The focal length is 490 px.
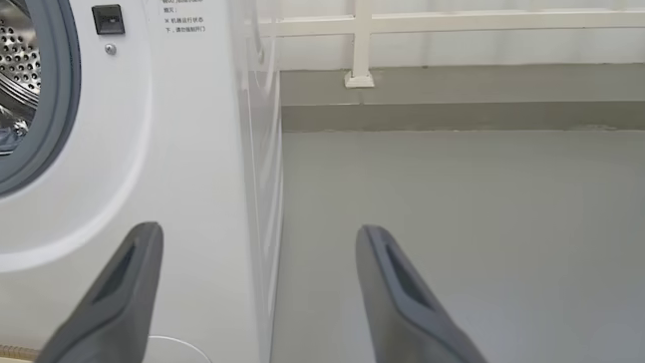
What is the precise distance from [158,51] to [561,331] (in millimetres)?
620

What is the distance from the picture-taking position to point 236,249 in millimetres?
430

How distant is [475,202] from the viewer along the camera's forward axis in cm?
92.1

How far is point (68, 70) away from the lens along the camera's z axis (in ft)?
1.151

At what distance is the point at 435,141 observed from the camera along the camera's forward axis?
111.6 centimetres

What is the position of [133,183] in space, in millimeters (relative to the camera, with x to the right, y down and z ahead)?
(-158, 3, 390)

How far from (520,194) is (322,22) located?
1.730 ft

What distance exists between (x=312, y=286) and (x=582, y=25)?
864 mm

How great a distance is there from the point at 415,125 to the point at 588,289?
1.658 feet

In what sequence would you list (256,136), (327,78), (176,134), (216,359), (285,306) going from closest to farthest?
(176,134)
(256,136)
(216,359)
(285,306)
(327,78)

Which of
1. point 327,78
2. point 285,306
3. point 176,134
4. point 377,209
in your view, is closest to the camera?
point 176,134

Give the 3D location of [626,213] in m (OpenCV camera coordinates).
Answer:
(0.503, 0.053, 0.896)

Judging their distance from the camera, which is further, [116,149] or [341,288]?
[341,288]

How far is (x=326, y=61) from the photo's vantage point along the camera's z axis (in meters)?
1.200

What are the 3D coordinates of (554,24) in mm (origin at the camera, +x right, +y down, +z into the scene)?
(505, -346, 1133)

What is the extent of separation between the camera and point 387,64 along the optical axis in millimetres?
1246

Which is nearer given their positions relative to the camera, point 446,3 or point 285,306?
point 285,306

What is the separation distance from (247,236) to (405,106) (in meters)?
0.753

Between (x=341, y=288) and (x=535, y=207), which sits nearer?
(x=341, y=288)

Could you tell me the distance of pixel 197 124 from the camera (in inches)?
14.22

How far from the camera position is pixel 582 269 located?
2.572ft

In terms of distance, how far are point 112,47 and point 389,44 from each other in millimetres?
960

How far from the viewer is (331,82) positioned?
117.6 cm
